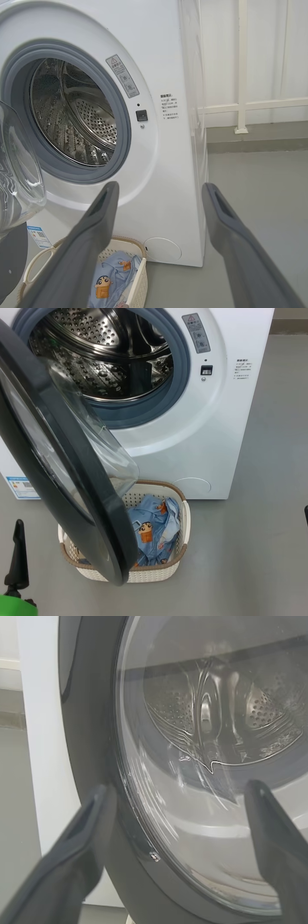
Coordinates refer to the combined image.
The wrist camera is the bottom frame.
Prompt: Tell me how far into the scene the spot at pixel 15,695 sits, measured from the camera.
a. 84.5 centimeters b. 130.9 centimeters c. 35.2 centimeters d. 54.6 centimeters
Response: b. 130.9 centimeters

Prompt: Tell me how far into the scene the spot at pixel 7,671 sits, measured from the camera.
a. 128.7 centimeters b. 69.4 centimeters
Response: a. 128.7 centimeters

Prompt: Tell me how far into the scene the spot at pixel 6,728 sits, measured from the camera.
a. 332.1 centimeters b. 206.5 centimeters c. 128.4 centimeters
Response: c. 128.4 centimeters

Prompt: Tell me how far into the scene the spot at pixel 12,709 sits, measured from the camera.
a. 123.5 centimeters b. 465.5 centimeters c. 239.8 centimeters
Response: a. 123.5 centimeters

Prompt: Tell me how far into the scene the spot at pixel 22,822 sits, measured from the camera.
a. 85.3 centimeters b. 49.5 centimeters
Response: a. 85.3 centimeters

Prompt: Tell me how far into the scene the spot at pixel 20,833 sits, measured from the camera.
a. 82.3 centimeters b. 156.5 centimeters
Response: a. 82.3 centimeters

